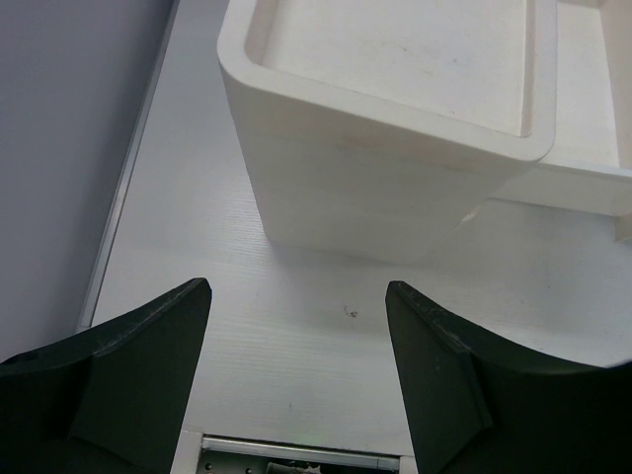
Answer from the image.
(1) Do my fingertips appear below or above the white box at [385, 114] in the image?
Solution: below
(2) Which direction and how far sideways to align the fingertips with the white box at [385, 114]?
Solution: 4.4 cm right
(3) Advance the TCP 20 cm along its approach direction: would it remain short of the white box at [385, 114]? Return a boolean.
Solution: false
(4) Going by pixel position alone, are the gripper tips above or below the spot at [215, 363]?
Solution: above
